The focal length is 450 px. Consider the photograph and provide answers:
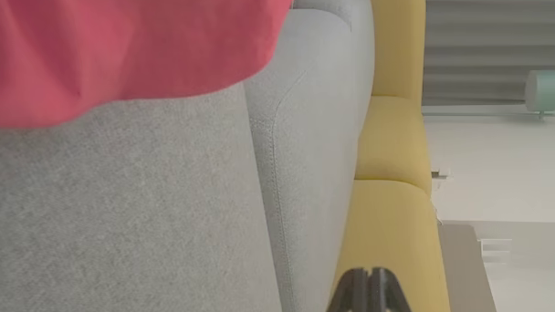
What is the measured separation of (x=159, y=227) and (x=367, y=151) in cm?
180.9

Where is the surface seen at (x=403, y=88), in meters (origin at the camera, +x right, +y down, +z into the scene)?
(0.807, -0.442, 2.904)

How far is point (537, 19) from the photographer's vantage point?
3432 mm

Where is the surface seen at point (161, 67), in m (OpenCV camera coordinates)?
(-0.037, -0.028, 0.165)

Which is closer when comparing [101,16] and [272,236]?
[101,16]

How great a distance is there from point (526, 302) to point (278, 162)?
5.663 feet

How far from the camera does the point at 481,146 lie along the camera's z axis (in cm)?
288.6

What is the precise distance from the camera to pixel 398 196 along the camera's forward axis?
5.413 feet

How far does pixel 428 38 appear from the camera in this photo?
3.686 metres

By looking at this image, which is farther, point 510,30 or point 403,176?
point 510,30

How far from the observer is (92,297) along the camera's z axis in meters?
0.191

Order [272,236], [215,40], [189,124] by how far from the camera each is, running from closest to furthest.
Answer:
1. [215,40]
2. [189,124]
3. [272,236]

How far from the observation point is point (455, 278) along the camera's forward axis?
1.639 meters

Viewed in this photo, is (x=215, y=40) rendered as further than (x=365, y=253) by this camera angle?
No

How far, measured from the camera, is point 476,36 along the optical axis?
3587 millimetres

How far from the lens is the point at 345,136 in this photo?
122.7 cm

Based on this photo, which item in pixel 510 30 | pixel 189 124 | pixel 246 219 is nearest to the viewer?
pixel 189 124

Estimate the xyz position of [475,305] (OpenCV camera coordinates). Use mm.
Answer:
(715, 535, 1475)

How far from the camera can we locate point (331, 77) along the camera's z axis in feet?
3.539

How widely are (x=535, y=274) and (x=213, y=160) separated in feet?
7.240

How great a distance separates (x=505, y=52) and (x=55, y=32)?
4037 millimetres

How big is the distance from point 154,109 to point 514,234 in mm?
2130

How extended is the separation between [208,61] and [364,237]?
128.7cm
